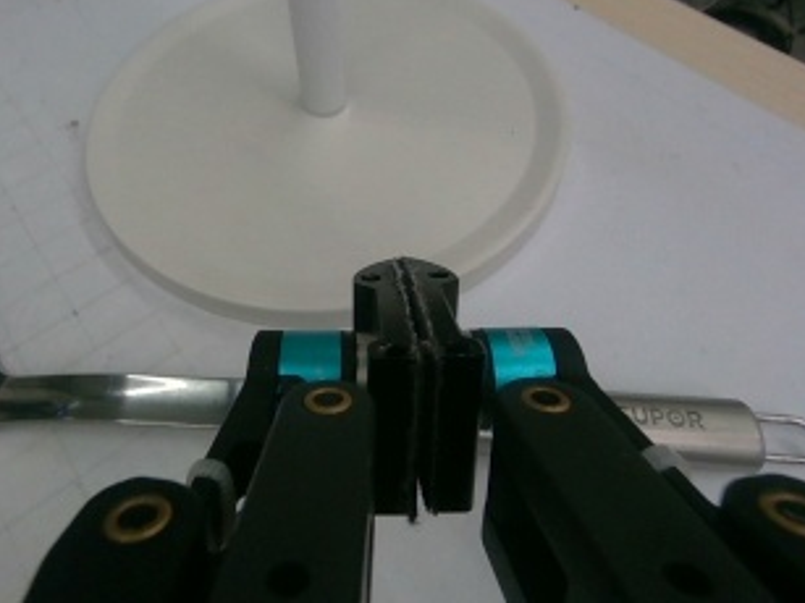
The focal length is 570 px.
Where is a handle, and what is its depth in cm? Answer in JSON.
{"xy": [129, 399], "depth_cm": 18.8}
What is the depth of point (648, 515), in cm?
5.3
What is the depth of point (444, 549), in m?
0.165
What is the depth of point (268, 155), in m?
0.236
